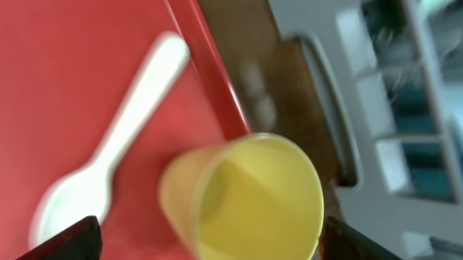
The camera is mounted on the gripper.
Input: In the picture, if the yellow cup at pixel 242,200 slid a little to the right, would the sideways gap between the yellow cup at pixel 242,200 and the white spoon at pixel 76,198 widen?
(a) no
(b) yes
Output: b
Input: If the white spoon at pixel 76,198 and the yellow cup at pixel 242,200 were accidentally swapped, on which side of the white spoon at pixel 76,198 would the yellow cup at pixel 242,200 then be, left or right?
(a) right
(b) left
Output: b
